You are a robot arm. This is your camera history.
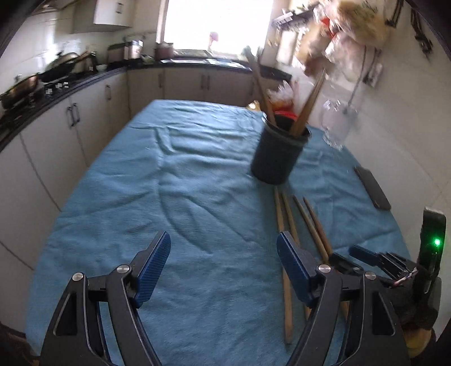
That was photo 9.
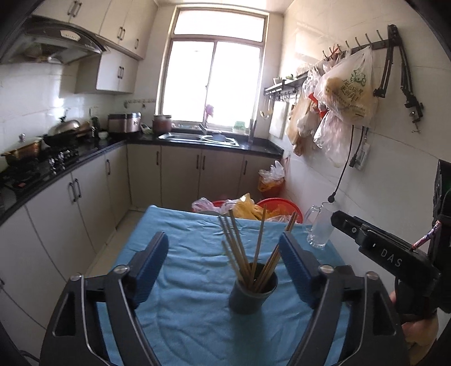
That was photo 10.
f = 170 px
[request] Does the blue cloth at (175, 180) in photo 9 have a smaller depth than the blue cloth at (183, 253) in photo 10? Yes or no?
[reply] yes
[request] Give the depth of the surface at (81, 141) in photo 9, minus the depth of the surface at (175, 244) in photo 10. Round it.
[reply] 32 cm
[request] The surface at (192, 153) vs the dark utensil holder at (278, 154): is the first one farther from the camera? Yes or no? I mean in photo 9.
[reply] yes
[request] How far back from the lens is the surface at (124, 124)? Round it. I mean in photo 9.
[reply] 138 cm
